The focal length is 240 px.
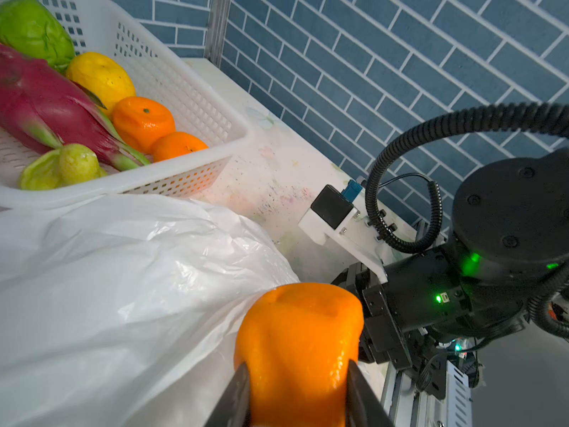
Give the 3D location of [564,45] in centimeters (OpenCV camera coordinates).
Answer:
(46.2, -25.7, 39.7)

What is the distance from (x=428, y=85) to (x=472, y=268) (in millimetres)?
508

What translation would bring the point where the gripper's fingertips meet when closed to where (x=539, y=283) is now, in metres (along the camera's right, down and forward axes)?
(0.129, -0.025, 0.026)

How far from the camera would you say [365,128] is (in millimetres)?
612

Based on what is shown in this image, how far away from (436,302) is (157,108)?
1.333 ft

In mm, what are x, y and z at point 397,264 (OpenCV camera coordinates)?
(96, 41, 195)

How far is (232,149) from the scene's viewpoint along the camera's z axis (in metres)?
0.298

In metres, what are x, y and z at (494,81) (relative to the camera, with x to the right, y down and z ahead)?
(0.399, -0.232, 0.455)

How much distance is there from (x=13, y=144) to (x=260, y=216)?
12.19 inches

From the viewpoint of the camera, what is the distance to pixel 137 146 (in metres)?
0.348

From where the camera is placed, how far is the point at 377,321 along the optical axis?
0.568 ft

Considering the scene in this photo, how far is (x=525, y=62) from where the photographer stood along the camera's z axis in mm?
426

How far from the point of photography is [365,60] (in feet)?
1.827

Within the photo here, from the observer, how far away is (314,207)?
0.686ft

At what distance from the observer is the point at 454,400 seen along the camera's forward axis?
12.16 inches

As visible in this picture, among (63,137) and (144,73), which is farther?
(144,73)

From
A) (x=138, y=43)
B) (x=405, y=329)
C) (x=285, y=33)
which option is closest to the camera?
(x=405, y=329)

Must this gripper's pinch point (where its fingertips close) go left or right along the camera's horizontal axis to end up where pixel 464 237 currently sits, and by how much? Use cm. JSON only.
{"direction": "right", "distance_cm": 9.4}

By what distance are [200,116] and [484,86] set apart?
1.734 ft

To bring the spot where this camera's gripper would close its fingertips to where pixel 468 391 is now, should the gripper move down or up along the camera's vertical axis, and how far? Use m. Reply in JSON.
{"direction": "down", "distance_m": 0.193}

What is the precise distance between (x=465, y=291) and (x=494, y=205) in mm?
59

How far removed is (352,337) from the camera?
0.279ft

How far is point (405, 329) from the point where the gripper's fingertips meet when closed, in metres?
0.129

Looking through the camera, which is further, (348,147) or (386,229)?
(348,147)

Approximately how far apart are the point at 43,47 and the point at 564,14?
747 millimetres

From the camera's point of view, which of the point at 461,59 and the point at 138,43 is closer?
the point at 138,43

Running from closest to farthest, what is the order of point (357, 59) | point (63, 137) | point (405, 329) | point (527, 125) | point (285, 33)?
point (527, 125) → point (405, 329) → point (63, 137) → point (357, 59) → point (285, 33)
